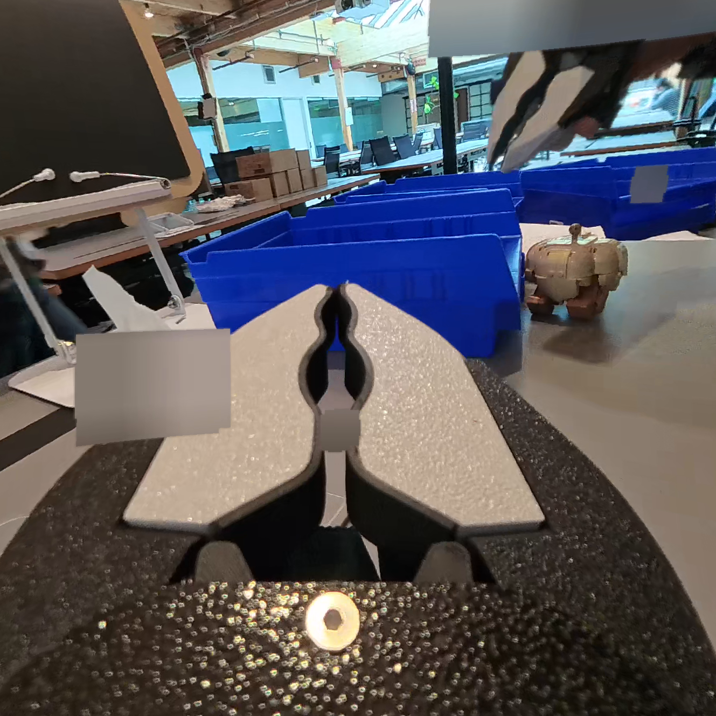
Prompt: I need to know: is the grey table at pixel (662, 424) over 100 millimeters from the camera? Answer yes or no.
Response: yes

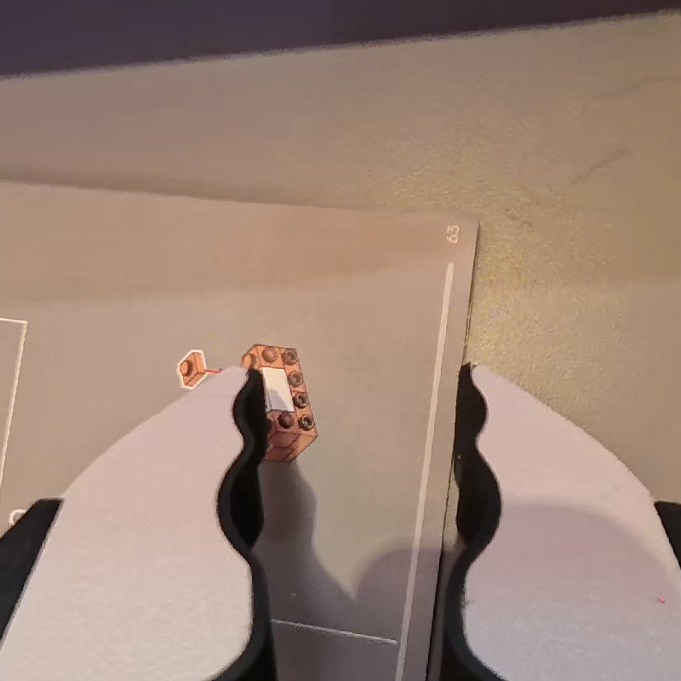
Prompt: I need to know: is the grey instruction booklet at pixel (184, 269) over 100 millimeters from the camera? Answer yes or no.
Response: yes

